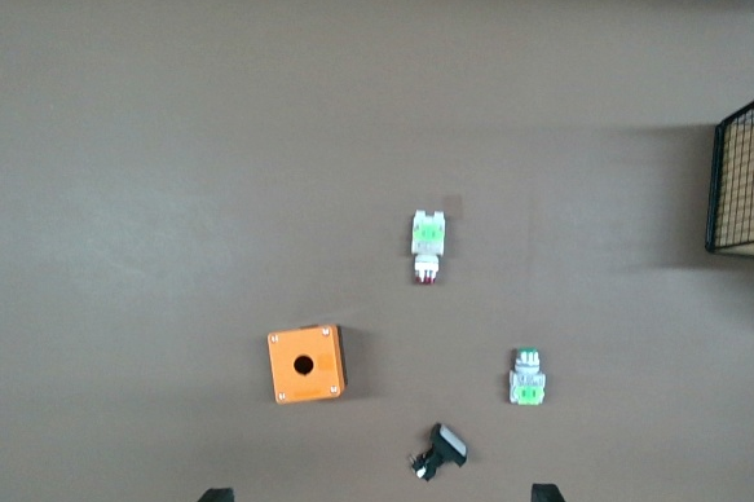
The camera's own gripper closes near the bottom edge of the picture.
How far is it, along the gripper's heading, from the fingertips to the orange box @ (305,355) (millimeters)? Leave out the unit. 384
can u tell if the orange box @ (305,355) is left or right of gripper left
